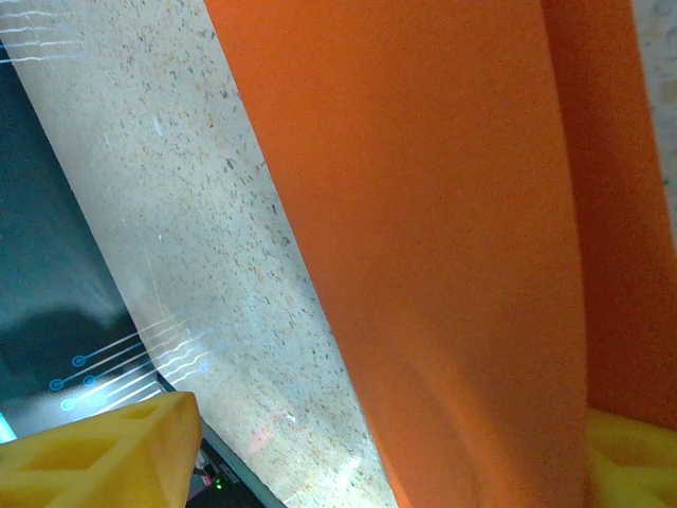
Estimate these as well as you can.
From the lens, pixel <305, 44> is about 10.0 cm away.
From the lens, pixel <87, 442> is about 7.2 cm away.
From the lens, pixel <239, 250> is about 18.4 cm away.
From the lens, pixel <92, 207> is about 48.6 cm away.
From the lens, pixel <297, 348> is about 17.8 cm away.
